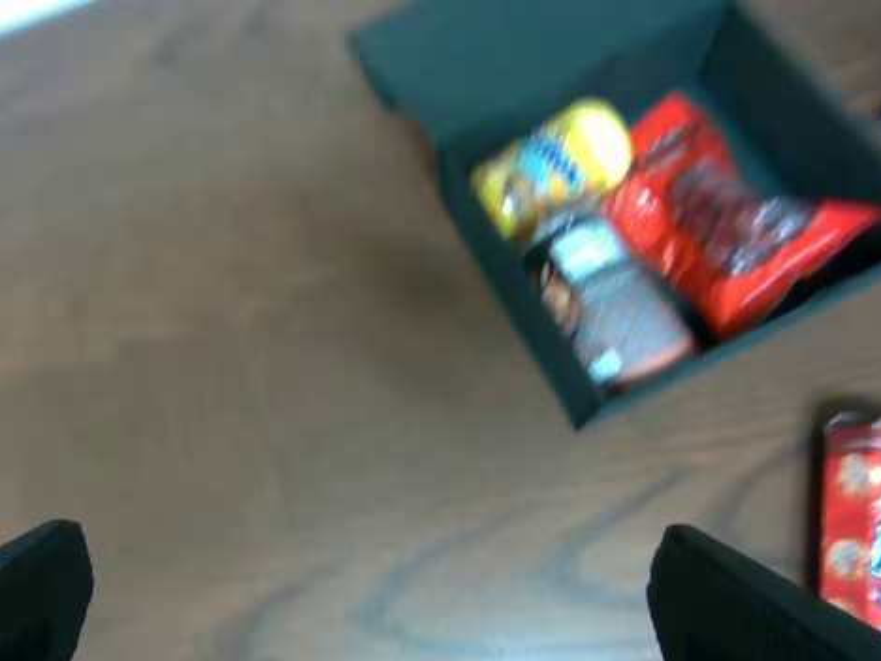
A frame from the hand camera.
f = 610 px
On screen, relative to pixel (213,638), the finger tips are higher.
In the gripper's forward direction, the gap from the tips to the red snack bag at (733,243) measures 25.2 cm.
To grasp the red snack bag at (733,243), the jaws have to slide right.
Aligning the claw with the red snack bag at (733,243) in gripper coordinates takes 20.3 cm to the right and 2.8 cm down.
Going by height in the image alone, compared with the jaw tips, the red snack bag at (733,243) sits higher.
